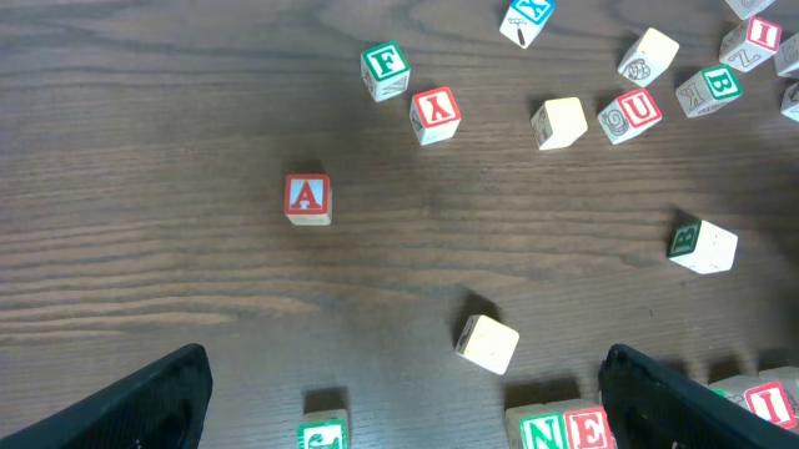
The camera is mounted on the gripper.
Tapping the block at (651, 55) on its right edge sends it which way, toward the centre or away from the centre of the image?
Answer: toward the centre
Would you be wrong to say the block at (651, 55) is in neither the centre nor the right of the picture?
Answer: yes
